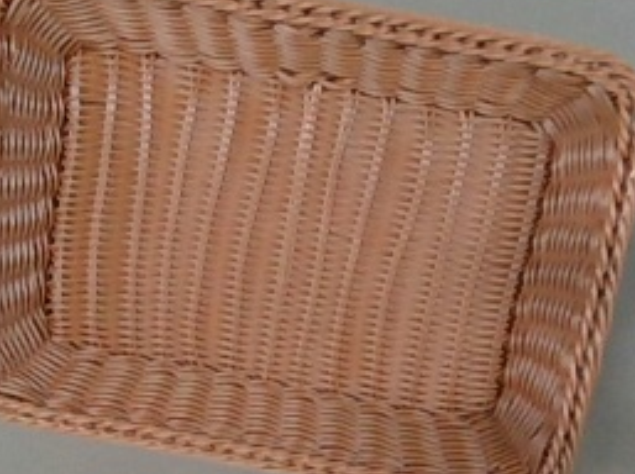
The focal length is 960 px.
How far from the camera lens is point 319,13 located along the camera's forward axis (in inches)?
19.35

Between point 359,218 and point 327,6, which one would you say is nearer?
point 327,6

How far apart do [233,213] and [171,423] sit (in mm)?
126

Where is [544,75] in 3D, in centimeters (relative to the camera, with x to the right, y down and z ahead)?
(11.4, -8.0, 49.8)

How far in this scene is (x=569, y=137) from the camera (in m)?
0.54

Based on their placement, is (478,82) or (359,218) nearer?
(478,82)

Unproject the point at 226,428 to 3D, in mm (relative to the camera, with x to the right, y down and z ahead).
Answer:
(-51, 107, 525)

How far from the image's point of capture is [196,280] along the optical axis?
22.09 inches

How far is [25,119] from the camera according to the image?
531mm

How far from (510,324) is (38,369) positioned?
0.900ft

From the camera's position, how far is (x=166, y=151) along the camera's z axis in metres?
0.56

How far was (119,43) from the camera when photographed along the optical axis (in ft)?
1.78

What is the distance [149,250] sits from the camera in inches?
22.05

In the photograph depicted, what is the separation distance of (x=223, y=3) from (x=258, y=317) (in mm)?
177

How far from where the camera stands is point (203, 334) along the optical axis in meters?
0.56

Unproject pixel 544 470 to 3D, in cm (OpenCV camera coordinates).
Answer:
(12.2, 12.5, 50.2)

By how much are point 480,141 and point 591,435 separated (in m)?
0.19

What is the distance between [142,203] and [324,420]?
0.16 meters

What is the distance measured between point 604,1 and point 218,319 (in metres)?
0.28

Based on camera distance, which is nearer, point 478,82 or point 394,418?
point 478,82

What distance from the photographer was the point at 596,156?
0.51m
